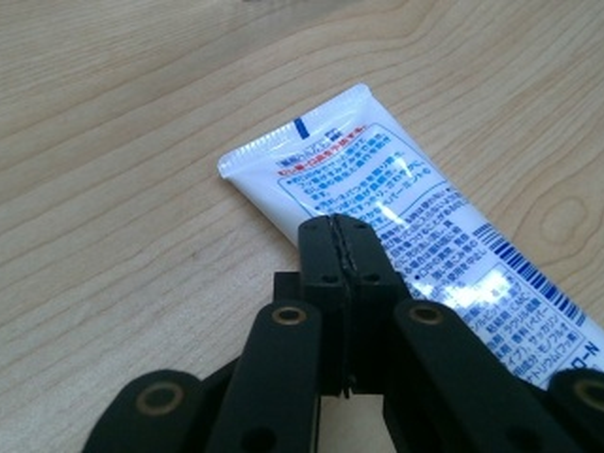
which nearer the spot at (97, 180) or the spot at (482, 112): the spot at (97, 180)
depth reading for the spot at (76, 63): 13.9 centimeters
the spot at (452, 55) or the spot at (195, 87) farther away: the spot at (452, 55)
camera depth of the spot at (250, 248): 12.4 centimeters
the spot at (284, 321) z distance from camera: 7.0 centimeters
